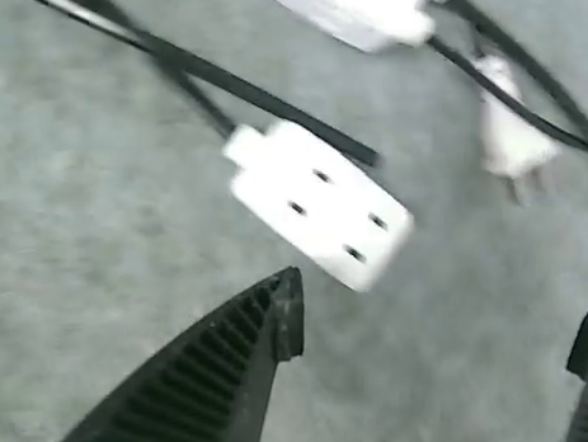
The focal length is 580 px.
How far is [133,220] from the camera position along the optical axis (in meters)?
0.179

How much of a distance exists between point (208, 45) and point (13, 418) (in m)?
0.124

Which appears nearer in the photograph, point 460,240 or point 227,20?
point 227,20

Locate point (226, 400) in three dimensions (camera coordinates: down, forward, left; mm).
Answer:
(29, 96, 11)

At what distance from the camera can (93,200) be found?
0.575 ft

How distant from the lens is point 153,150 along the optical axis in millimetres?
178

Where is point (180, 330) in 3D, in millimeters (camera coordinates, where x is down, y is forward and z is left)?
(35, 187, 36)

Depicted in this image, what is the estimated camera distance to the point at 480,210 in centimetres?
21.8

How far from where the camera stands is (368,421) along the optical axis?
0.213 meters

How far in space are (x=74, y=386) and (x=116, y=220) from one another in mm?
51

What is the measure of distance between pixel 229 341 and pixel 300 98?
0.104 m

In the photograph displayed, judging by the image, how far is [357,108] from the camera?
197 mm

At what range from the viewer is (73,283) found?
176 millimetres

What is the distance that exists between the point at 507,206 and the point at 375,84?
0.240ft

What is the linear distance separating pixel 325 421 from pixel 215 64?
0.128 m

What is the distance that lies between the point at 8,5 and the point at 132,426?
12.9 centimetres

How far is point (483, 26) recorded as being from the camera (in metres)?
0.204

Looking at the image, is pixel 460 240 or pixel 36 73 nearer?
pixel 36 73

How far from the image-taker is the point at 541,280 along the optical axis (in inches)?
9.08

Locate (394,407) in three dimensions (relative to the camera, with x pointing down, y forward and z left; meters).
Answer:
(0.069, 0.216, -0.037)

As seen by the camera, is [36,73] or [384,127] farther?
[384,127]
